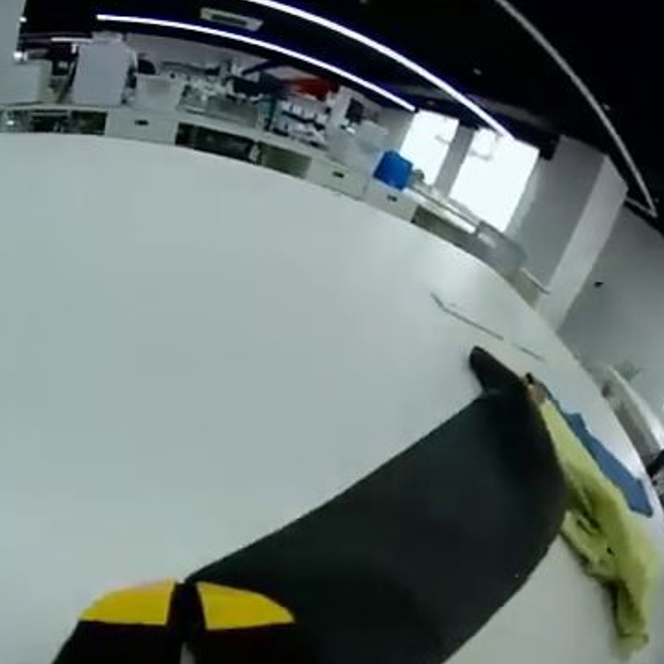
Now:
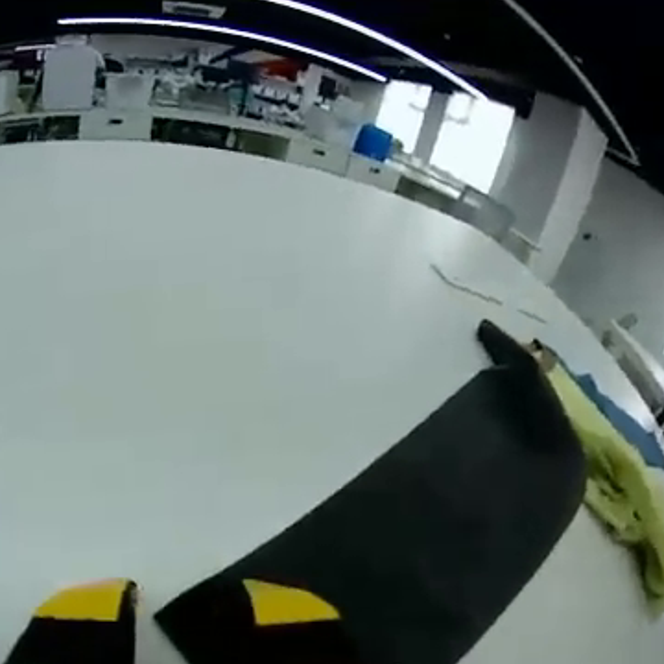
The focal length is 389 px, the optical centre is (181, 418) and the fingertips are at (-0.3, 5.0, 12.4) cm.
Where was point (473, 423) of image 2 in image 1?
[461, 449]
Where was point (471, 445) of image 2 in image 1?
[458, 470]
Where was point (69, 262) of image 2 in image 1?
[75, 253]
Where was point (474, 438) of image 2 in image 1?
[462, 463]
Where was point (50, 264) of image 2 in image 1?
[57, 253]
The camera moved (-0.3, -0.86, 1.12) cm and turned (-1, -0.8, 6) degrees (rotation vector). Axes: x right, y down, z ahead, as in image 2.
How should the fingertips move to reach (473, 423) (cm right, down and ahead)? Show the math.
Match in image 1: (461, 449)
Lens distortion: too large to triangulate
Estimated depth ≈ 19.9 cm
Right of the camera ≈ 18.9 cm
Down from the camera ≈ 0.3 cm
From the fingertips = (right, down, depth) - fingertips = (18.9, 0.3, 19.9) - (-0.3, 5.0, 12.4) = (19.2, -4.7, 7.5) cm
If I closed now, would that point be between the fingertips? no
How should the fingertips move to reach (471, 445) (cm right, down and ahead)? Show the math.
Match in image 1: (458, 470)
Lens distortion: too large to triangulate
Estimated depth ≈ 18.5 cm
Right of the camera ≈ 17.5 cm
Down from the camera ≈ 1.6 cm
From the fingertips = (right, down, depth) - fingertips = (17.5, 1.6, 18.5) - (-0.3, 5.0, 12.4) = (17.8, -3.4, 6.1) cm
If I closed now, would that point be between the fingertips? no
